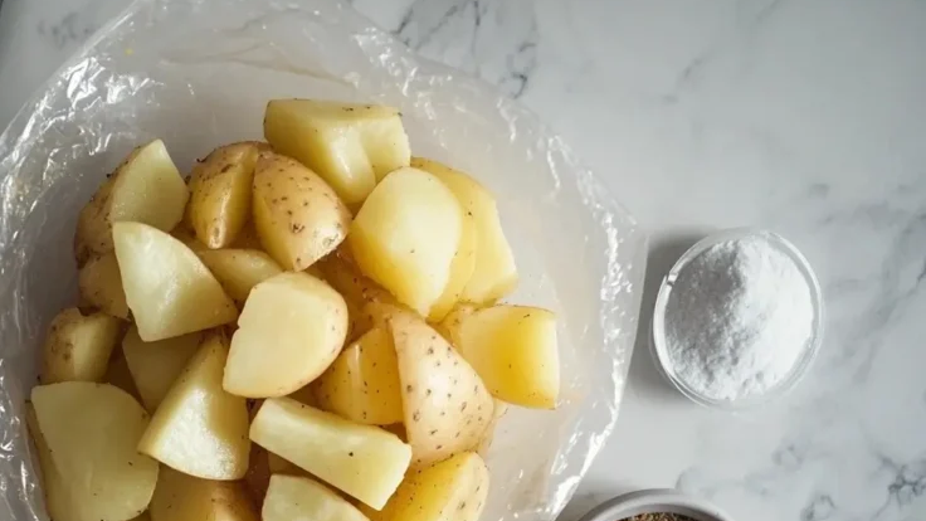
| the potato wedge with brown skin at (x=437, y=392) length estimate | 50 millimetres |
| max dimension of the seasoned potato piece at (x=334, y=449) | 53 millimetres |
